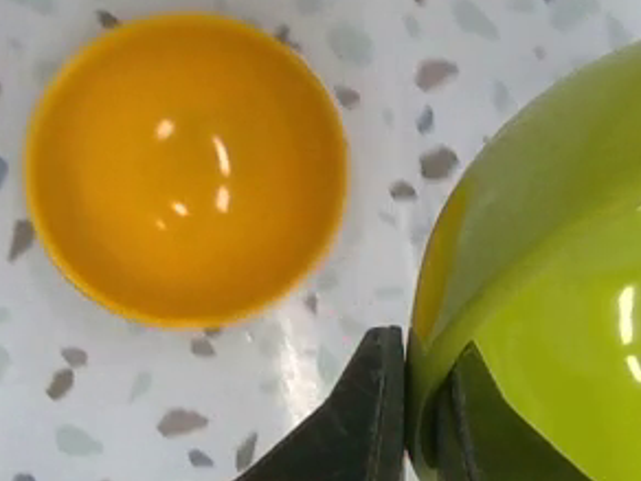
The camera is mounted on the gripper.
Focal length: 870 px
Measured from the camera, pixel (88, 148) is 332 mm away.
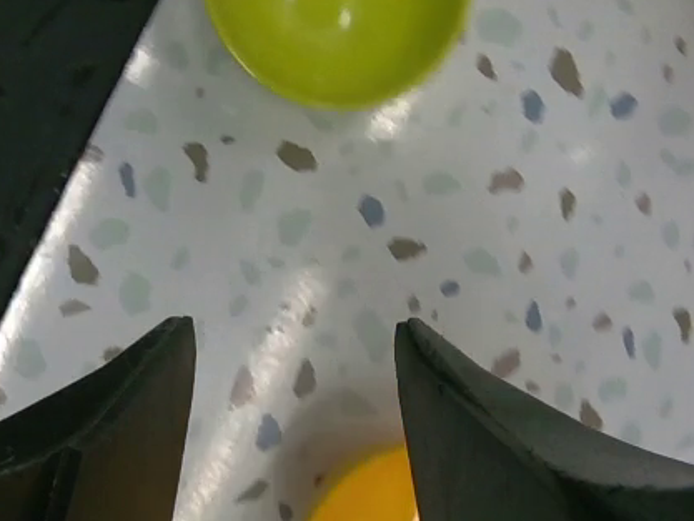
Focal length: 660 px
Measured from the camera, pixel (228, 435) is 318 mm away.
